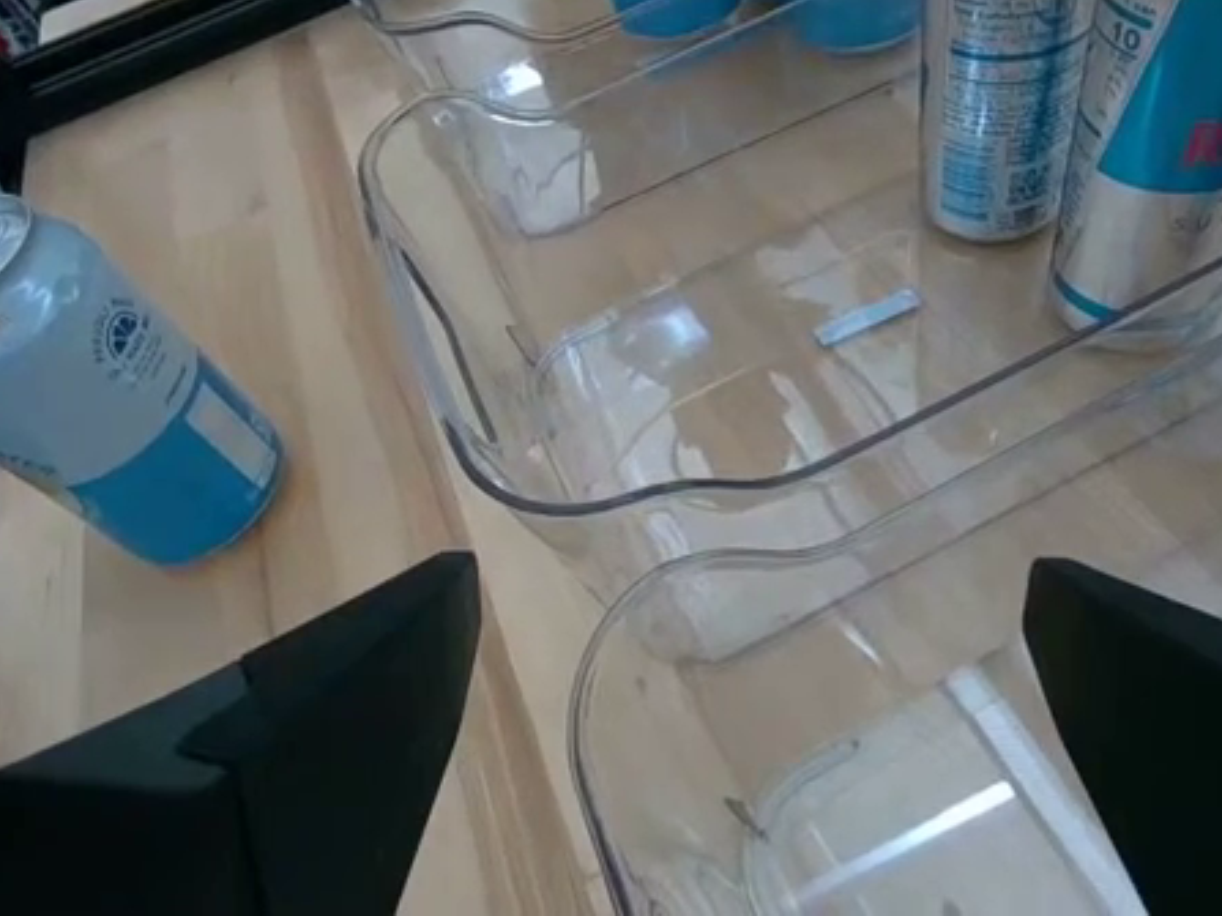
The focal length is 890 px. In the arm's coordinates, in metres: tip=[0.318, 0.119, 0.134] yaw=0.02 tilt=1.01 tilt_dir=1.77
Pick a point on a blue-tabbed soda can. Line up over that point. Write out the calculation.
Blue-tabbed soda can: pixel (9, 332)
Going straight down, the gripper lands at: (874, 824)
Error right in the image ~ -0.204 m
Error up in the image ~ 0.108 m
Image right, in the arm's axes = (cos(yaw), sin(yaw)) = (cos(0.02), sin(0.02)) = (1.000, 0.020)
Image up, in the arm's axes = (-sin(yaw), cos(yaw)) = (-0.020, 1.000)
Move = error right * image right + error up * image up = -0.204 * (1.000, 0.020) + 0.108 * (-0.020, 1.000) = (-0.206, 0.104) m
New position = tip + move = (0.318, 0.119) + (-0.206, 0.104) = (0.112, 0.223) m
Length of the move = sqrt((-0.206)**2 + 0.104**2) = 0.231 m
Already lined up (within 0.02 m)? 0.231 >= 0.02, so no
